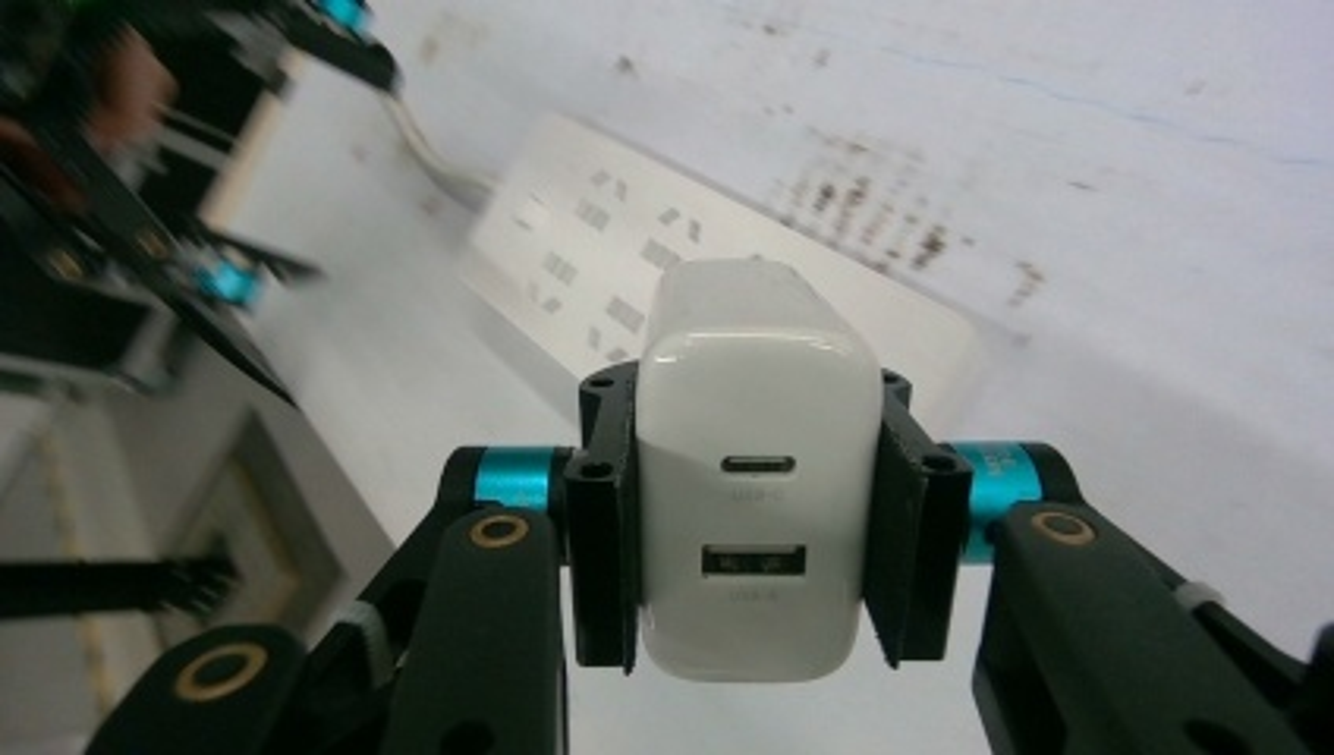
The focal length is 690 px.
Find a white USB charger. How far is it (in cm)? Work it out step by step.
Position in the image: (756, 410)
Opposite edges: (640, 470), (873, 470)
Size in the image = 873 − 640 = 233 px
Real size ≈ 2.9 cm
Depth = focal length × real size ÷ size in the image = 690 × 2.9 ÷ 233 = 8.6 cm
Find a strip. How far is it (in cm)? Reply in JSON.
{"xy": [583, 237], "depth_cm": 27.4}
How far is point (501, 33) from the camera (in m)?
0.385
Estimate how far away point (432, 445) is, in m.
0.336
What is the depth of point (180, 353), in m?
2.046
